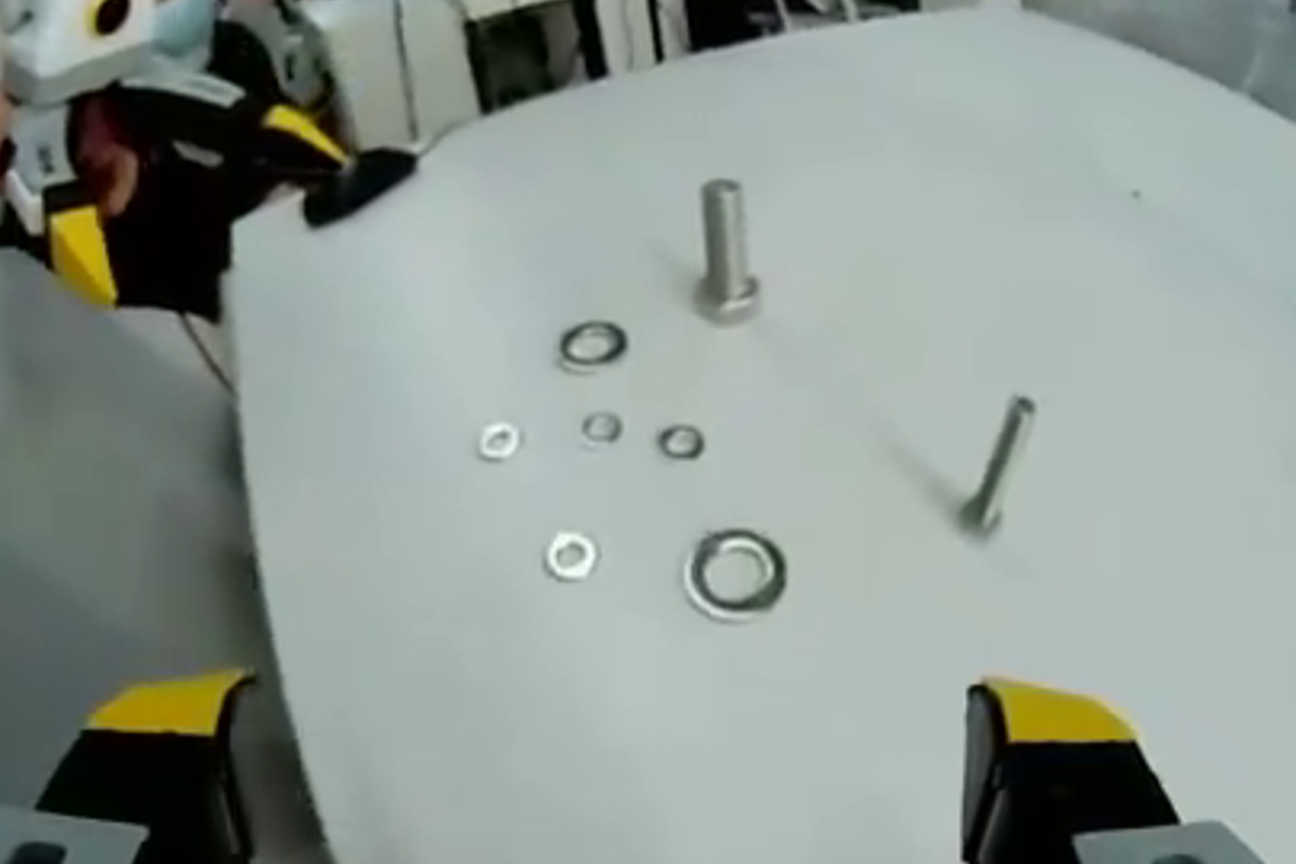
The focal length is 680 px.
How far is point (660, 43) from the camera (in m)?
1.989
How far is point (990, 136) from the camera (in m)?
0.433
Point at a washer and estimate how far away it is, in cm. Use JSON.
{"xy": [731, 542], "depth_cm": 22.5}
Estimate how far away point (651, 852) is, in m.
0.153
